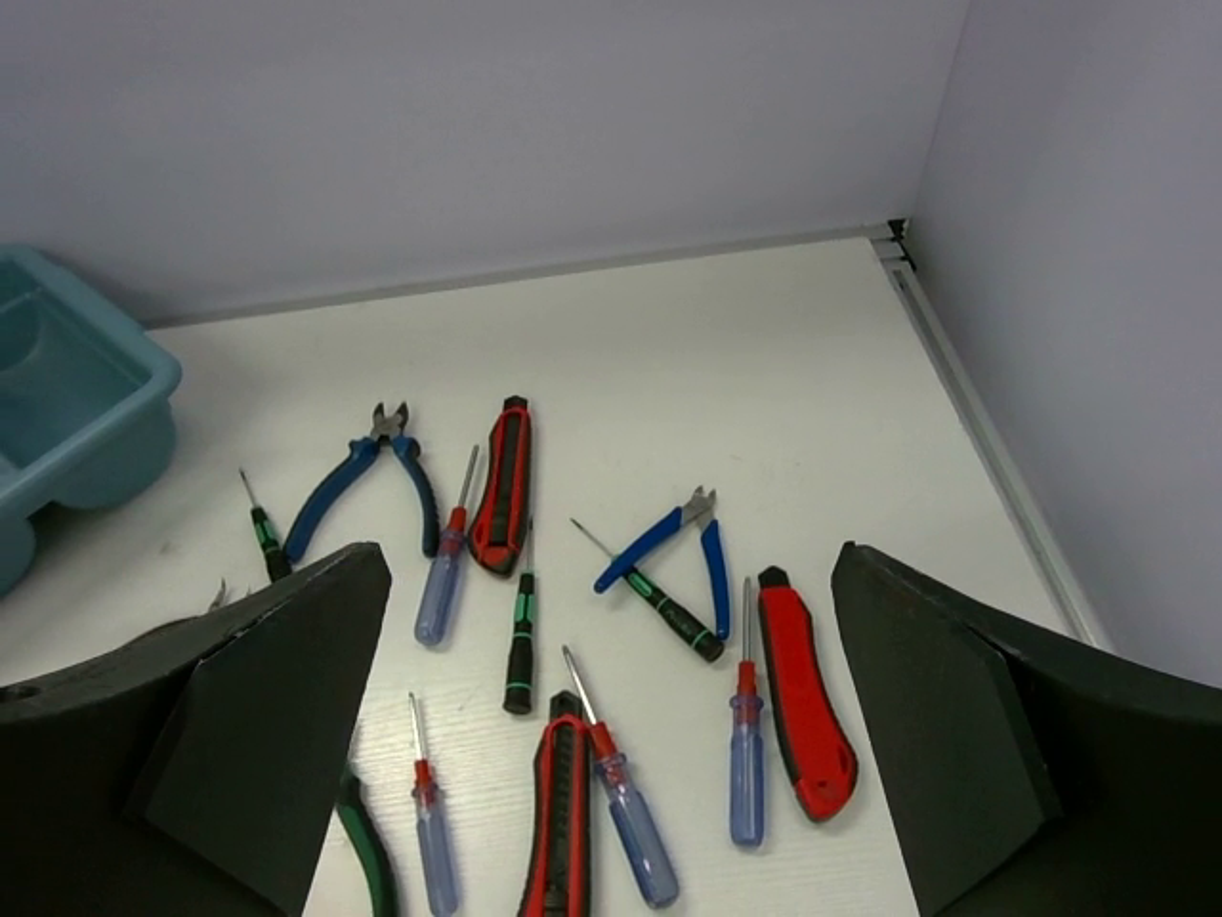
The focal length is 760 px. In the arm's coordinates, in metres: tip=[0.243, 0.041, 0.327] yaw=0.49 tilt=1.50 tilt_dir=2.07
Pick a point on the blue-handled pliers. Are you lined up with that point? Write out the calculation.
Blue-handled pliers: at (697, 511)
Where the gripper would land if lowered straight down: (659, 846)
Error right in the image ≈ 0.035 m
Error up in the image ≈ 0.216 m
Image right, in the arm's axes = (cos(yaw), sin(yaw)) = (cos(0.49), sin(0.49)) = (0.882, 0.471)
Image up, in the arm's axes = (-sin(yaw), cos(yaw)) = (-0.471, 0.882)
Move = error right · image right + error up · image up = 0.035 · (0.882, 0.471) + 0.216 · (-0.471, 0.882) = (-0.071, 0.207) m
Goal = tip + move = (0.243, 0.041) + (-0.071, 0.207) = (0.172, 0.248) m
Distance to move = √((-0.071)² + 0.207²) = 0.219 m
Lined up (within 0.02 m)? 0.219 ≥ 0.02, so no
